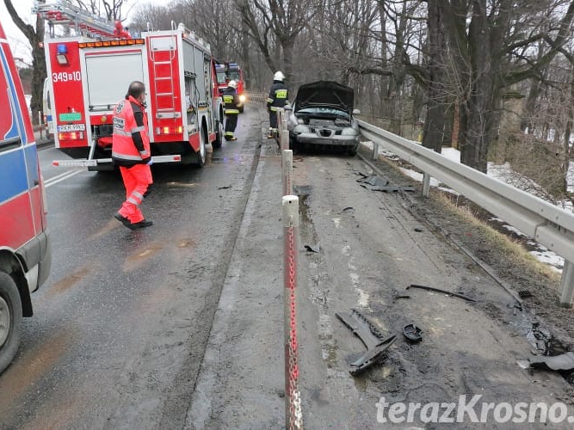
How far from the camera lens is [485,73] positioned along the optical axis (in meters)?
12.3

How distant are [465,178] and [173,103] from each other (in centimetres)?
539

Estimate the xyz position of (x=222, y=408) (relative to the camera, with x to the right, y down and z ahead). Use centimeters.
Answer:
(-38, 115, 283)

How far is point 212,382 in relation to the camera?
3062mm

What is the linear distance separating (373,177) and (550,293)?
5.15 m

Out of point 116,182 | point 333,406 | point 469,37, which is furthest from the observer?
point 469,37

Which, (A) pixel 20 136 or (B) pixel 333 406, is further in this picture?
(A) pixel 20 136

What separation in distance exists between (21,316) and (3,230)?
736mm

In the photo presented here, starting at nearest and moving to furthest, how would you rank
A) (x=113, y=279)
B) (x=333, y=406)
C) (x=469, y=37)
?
1. (x=333, y=406)
2. (x=113, y=279)
3. (x=469, y=37)

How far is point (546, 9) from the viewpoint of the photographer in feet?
40.8

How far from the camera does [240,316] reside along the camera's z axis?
3.91m

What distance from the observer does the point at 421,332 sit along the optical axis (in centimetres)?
364

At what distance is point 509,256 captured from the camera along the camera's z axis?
529 cm

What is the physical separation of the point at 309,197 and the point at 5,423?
5605 millimetres

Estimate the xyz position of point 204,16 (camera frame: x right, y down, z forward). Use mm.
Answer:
(-9787, -23493, 56489)

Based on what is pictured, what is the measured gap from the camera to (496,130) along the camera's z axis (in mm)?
19445

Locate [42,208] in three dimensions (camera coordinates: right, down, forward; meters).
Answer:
(-2.05, -0.05, 3.99)

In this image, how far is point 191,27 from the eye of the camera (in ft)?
209

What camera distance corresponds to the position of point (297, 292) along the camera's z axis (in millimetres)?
4278

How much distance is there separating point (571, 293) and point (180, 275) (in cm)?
367

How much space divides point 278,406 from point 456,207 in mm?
5749

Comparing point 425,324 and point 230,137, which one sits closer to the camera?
point 425,324
